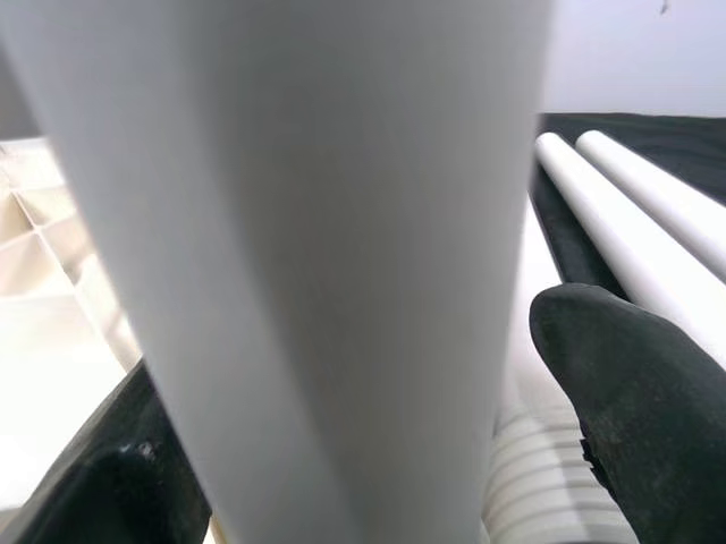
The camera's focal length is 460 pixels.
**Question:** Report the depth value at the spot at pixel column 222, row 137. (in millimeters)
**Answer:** Around 69 mm.

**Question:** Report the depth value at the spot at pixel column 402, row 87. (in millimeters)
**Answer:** Around 63 mm.

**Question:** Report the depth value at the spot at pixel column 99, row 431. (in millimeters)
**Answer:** Around 66 mm.

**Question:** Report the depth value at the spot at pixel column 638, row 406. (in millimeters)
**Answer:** Around 66 mm.

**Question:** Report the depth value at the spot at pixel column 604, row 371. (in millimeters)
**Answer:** Around 74 mm.

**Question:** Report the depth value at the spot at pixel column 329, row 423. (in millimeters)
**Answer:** Around 60 mm.

